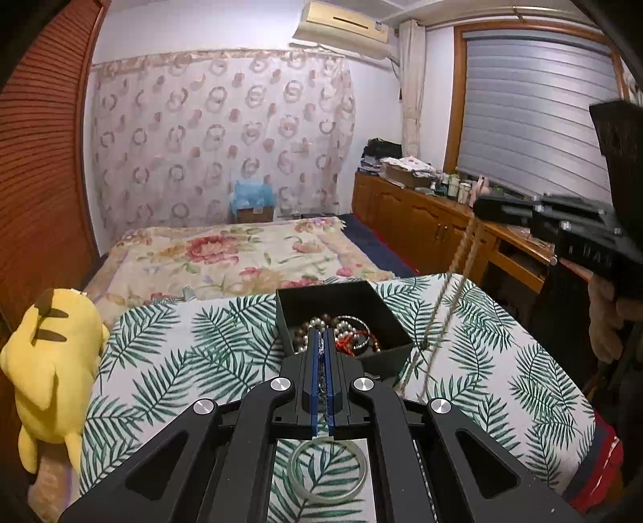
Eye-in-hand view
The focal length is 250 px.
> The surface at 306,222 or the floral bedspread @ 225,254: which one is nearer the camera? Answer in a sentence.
The closer one is the floral bedspread @ 225,254.
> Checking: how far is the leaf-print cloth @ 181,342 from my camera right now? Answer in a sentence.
That's 0.28m.
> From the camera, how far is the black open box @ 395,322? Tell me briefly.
Depth: 0.28m.
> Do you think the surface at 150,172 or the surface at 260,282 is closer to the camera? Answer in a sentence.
The nearer one is the surface at 260,282.
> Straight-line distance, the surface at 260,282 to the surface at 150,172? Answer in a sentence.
It's about 1.54m.
